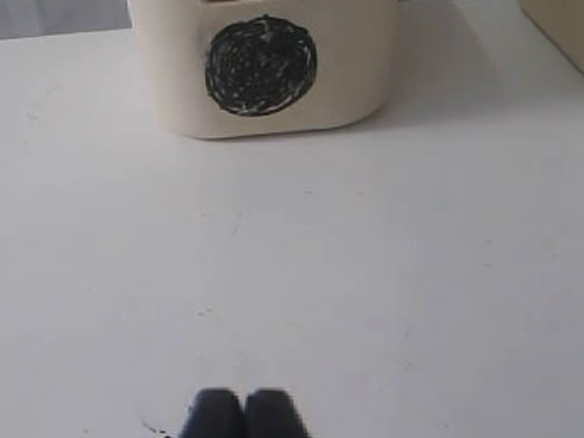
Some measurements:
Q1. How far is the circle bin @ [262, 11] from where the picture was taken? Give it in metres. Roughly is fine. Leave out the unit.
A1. 0.47

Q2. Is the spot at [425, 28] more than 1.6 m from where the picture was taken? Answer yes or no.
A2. no

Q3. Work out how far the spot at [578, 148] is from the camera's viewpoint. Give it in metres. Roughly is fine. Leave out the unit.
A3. 0.50

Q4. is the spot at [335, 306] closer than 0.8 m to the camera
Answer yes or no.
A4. yes

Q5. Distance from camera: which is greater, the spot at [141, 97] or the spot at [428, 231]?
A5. spot at [141, 97]

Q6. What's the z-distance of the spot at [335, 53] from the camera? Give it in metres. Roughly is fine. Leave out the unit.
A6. 0.49

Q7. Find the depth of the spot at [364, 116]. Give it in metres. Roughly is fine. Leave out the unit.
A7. 0.54

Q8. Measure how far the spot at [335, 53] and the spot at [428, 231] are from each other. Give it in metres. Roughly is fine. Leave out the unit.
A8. 0.13

